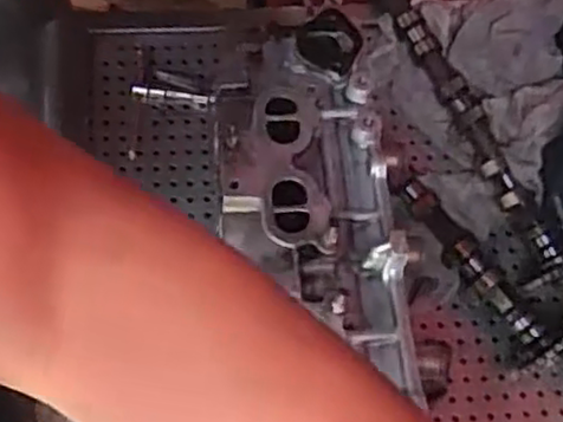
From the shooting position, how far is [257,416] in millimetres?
261

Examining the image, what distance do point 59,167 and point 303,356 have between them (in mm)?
101

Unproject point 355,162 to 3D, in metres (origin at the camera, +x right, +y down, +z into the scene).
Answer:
(0.054, -0.036, 0.591)

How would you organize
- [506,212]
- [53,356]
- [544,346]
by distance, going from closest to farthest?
[53,356] → [544,346] → [506,212]

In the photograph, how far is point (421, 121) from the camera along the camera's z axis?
2.630 feet

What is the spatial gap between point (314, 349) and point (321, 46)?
0.395 meters

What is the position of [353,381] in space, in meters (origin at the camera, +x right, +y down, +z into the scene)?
(0.024, 0.057, 0.274)

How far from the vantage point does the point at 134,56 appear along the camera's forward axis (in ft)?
2.621

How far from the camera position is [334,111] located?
0.601 meters

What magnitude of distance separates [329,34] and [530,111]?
220 mm

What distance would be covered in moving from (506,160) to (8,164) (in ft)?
1.937

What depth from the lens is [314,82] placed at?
61.4 centimetres

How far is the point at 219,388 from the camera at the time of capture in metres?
0.262

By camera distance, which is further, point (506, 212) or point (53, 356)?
point (506, 212)

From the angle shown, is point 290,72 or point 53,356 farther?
point 290,72

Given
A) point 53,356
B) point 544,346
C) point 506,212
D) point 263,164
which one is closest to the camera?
point 53,356

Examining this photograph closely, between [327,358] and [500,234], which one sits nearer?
[327,358]

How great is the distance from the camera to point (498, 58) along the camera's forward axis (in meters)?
0.766

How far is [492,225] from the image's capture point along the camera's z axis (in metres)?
0.777

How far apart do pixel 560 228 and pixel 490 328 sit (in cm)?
11.1

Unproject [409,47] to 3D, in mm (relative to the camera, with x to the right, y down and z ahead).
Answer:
(128, -164, 797)

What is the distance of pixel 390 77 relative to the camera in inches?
31.99

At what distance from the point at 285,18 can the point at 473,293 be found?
32.4 cm
